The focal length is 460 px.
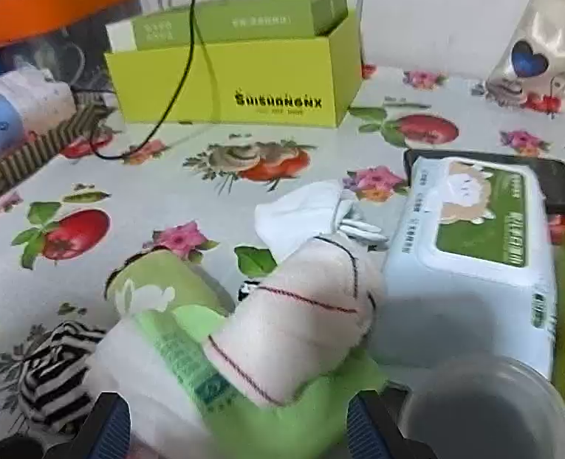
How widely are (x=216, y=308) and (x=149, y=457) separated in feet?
0.293

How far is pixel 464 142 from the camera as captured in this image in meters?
0.418

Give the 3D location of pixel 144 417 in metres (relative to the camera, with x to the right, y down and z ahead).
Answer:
(-0.059, 0.081, 0.179)

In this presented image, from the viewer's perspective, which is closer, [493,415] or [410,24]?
[493,415]

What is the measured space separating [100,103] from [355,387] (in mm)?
509

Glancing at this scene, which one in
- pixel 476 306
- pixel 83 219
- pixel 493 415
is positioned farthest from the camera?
pixel 83 219

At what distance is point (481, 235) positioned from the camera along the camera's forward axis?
0.213 meters

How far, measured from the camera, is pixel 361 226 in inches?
10.62

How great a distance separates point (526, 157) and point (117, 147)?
0.424 m

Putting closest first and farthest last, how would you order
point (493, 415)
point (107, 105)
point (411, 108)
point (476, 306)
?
1. point (493, 415)
2. point (476, 306)
3. point (411, 108)
4. point (107, 105)

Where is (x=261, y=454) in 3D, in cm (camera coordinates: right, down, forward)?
(-0.8, 9.3, 17.1)

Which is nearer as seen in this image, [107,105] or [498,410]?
[498,410]

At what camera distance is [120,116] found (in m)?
0.559

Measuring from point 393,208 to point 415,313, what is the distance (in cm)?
15.6

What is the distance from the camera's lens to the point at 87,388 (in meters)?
0.184

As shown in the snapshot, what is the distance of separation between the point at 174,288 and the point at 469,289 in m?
0.157

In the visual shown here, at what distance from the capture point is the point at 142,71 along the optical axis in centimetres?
48.2

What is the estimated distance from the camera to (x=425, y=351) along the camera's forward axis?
0.639ft

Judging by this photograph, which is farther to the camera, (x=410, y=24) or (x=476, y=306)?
(x=410, y=24)

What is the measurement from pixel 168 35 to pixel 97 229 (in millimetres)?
228

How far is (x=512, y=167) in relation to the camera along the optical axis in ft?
0.832

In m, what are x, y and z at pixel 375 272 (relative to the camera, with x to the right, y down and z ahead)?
(0.040, 0.018, 0.190)

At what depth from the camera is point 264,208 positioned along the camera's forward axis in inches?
11.63
